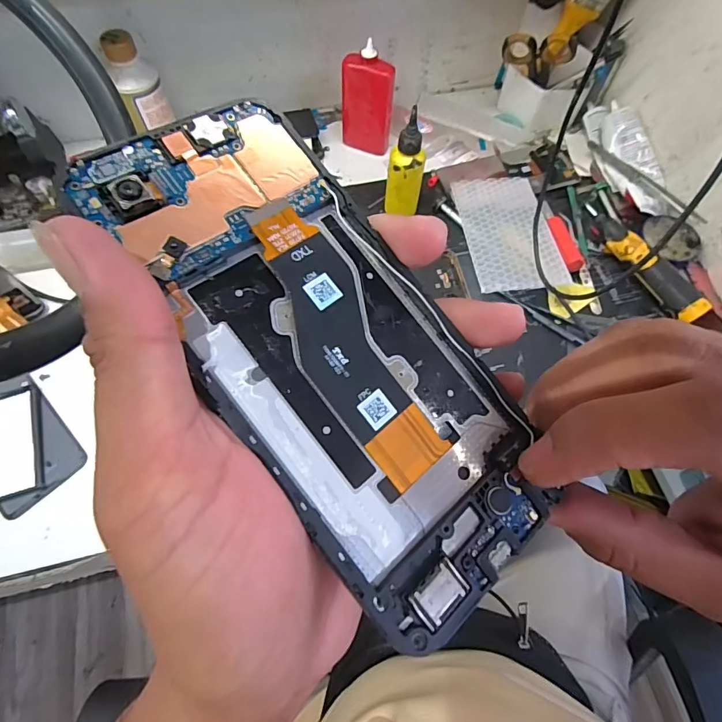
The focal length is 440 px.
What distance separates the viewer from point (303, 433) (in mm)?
121

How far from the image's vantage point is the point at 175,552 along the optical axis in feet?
0.294

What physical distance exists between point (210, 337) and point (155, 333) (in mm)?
23

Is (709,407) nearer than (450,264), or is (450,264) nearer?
(709,407)

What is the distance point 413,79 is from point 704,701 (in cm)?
72.3

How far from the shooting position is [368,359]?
0.431 ft

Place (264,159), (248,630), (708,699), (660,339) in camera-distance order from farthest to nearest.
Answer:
(708,699) > (264,159) > (660,339) > (248,630)

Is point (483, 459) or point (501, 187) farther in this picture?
point (501, 187)

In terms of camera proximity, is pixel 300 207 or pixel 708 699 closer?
pixel 300 207

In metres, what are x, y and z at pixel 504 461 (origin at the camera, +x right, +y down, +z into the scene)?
(0.043, 0.030, 0.133)

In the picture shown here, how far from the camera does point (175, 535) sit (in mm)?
90

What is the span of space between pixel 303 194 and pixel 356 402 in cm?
6.9

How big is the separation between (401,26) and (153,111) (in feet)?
0.970

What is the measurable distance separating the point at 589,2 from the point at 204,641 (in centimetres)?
63.7

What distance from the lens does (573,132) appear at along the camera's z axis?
56.3cm

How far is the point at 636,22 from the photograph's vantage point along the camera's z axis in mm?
483

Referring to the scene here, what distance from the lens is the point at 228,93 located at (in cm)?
52.2

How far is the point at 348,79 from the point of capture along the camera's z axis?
47.6 cm

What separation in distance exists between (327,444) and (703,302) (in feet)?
1.522

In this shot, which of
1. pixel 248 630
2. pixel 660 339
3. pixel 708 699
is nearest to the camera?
pixel 248 630

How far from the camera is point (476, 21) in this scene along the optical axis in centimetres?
52.4

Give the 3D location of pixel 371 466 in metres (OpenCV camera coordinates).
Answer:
(0.003, 0.030, 0.124)

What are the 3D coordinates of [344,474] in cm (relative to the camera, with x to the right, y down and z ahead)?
(-0.5, 3.1, 12.1)
